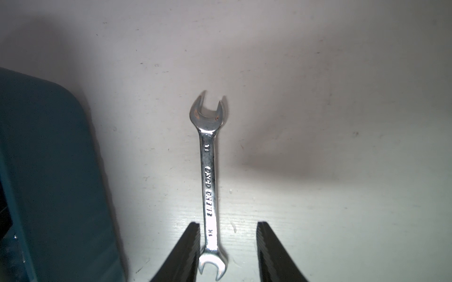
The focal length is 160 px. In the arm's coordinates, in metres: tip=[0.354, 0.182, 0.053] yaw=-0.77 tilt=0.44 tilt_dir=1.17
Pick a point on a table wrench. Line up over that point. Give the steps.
Table wrench: at (209, 176)
Going straight down, the gripper lands at: (233, 201)
Offset right in the picture: about -0.021 m
Offset up in the picture: about 0.020 m
Picture right, in the arm's axes = (cos(yaw), sin(yaw)) = (cos(-0.77), sin(-0.77)) = (0.718, -0.696)
Picture up, in the arm's axes = (-sin(yaw), cos(yaw)) = (0.696, 0.718)
Move = offset right * picture right + offset up * picture up = -0.021 * (0.718, -0.696) + 0.020 * (0.696, 0.718) = (-0.001, 0.029) m
Goal = tip + move = (0.354, 0.182) + (-0.001, 0.029) = (0.353, 0.211) m
Length of the move = sqrt((-0.001)^2 + 0.029^2) = 0.029 m
Lined up before the move (within 0.02 m)? 0.029 >= 0.02, so no
